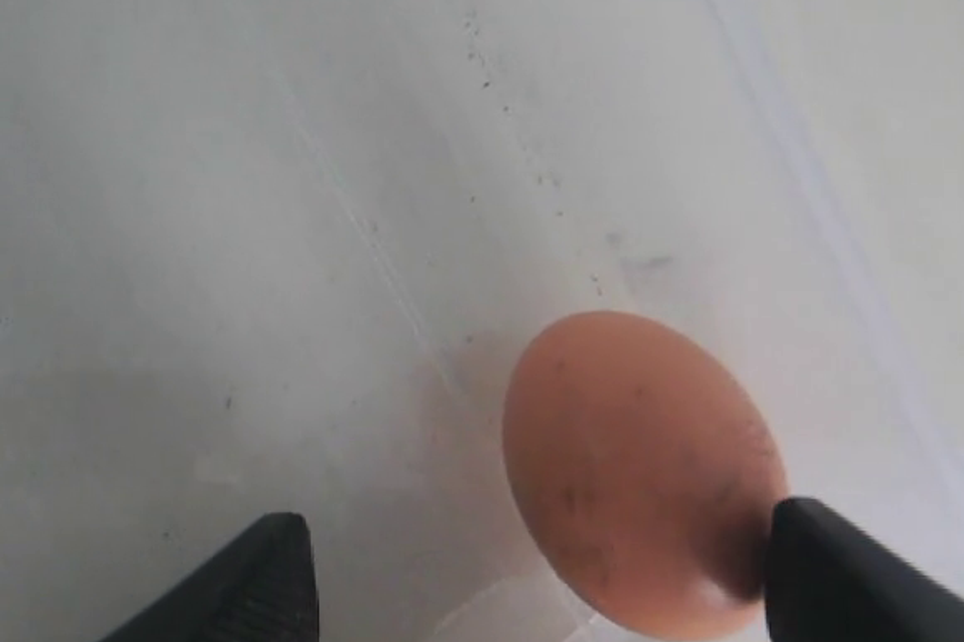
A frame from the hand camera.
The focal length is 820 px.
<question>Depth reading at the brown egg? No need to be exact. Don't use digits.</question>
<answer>Five inches</answer>
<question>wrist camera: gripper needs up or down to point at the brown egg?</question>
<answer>Up</answer>
